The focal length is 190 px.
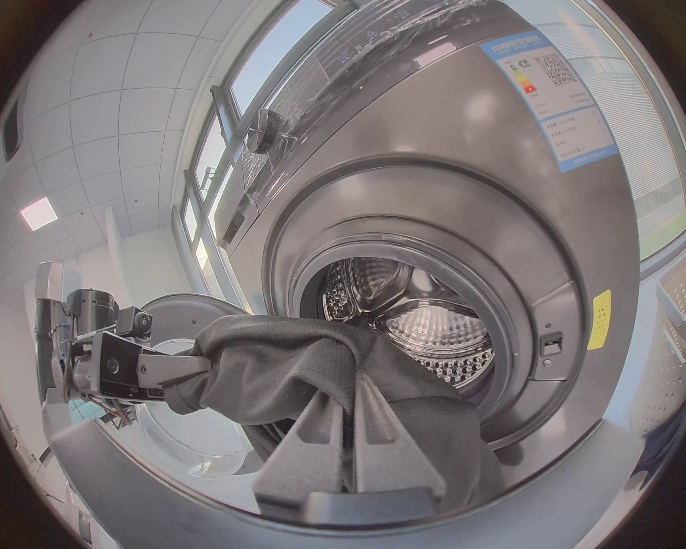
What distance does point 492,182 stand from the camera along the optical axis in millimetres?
100

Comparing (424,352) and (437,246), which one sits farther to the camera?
(424,352)

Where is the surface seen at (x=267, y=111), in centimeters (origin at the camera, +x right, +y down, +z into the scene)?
(-9.1, -19.6, 16.8)

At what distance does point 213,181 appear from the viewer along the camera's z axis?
181.4 cm

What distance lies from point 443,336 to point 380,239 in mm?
428

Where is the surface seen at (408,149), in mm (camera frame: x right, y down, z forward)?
(51, -97, 124)

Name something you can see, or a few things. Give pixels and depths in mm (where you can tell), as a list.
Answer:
- drum (408, 321): 522 mm
- cloth (287, 364)

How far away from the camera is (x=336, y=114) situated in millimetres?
140

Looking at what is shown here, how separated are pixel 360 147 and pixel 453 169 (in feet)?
0.26

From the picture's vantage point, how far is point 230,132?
4.244 ft

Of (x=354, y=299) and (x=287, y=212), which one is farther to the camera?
(x=354, y=299)

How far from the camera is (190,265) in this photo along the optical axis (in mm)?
3022

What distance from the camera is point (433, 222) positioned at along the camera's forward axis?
0.14 meters

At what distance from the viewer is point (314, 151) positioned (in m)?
0.17

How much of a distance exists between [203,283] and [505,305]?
4.22 meters

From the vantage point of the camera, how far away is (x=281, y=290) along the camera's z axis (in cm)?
31.1

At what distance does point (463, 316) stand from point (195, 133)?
330.5 centimetres
